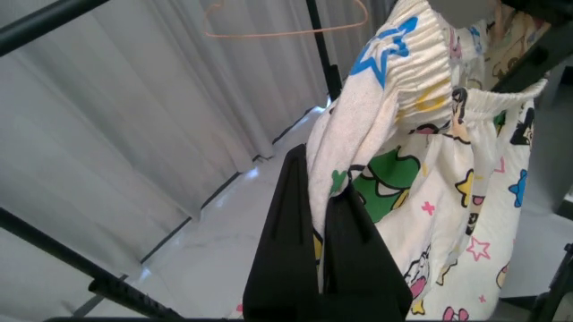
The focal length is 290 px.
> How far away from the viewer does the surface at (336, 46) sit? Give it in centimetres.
185 cm
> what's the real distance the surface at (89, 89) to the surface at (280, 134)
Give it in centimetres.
104 cm
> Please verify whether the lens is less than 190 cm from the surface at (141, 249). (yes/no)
yes
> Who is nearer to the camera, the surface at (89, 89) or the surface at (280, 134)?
the surface at (89, 89)
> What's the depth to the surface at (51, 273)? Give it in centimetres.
125 cm
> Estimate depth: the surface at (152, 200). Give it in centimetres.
145 cm
